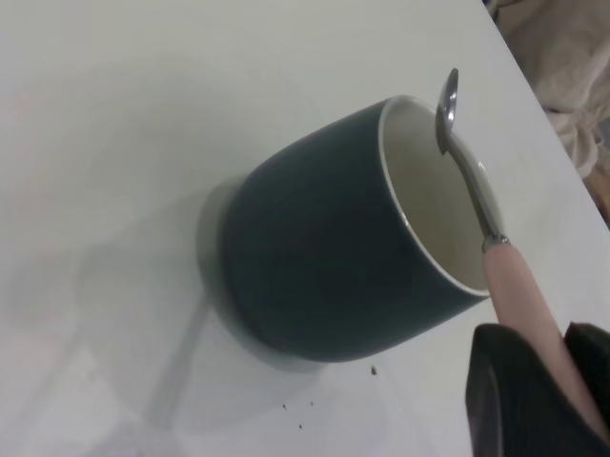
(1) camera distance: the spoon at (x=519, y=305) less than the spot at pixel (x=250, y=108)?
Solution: yes
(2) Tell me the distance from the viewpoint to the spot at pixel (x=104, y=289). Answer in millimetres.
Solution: About 200 mm.
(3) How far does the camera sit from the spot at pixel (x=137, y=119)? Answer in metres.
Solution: About 0.240 m.
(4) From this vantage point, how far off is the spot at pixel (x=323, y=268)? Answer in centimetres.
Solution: I'd say 20.1 cm.
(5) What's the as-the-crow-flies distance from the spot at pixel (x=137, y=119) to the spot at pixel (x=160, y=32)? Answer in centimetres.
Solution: About 5.5 cm.
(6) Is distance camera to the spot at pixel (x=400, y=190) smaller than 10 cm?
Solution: no
